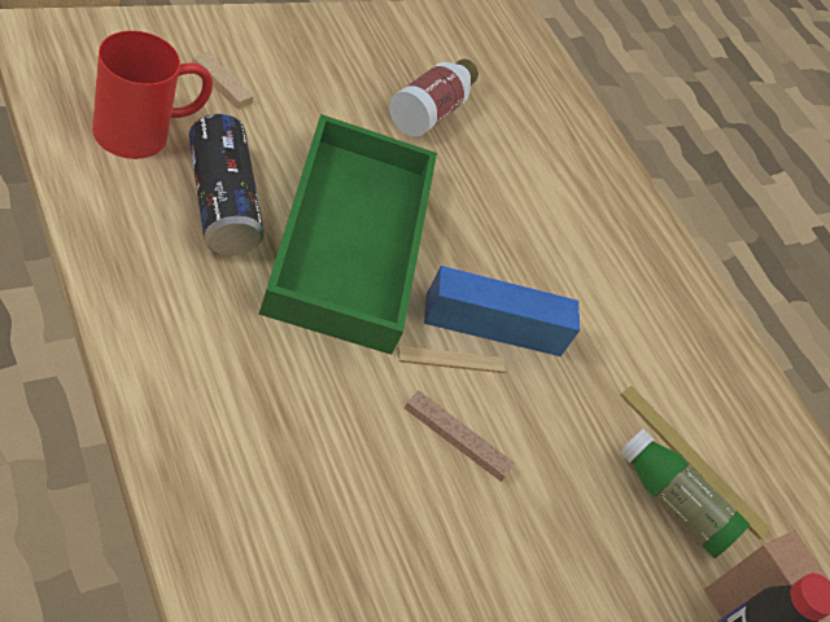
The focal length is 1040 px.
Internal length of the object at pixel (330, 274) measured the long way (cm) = 22.1
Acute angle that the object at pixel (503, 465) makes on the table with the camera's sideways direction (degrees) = 34
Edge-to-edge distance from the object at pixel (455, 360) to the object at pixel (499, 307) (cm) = 1.9
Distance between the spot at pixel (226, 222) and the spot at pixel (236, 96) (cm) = 20.5
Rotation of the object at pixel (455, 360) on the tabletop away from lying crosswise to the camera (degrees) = 5
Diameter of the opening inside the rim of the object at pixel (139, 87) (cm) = 6.8
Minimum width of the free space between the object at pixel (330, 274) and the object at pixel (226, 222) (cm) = 1.6
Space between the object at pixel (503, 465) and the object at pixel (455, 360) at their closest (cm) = 3.4
